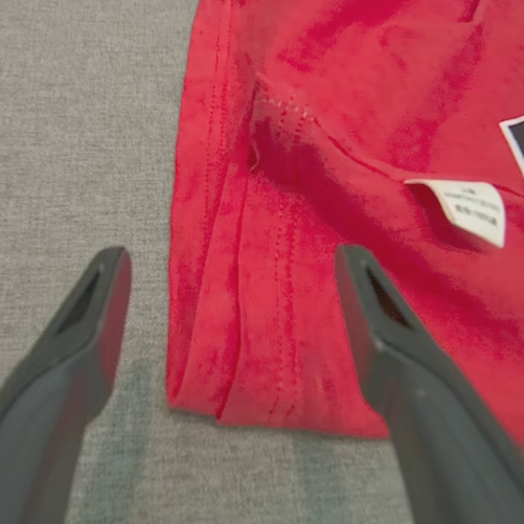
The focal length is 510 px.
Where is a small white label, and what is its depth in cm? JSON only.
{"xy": [465, 207], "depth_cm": 14.8}
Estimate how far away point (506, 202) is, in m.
0.169
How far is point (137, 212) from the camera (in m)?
0.174
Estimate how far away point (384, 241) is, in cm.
15.2
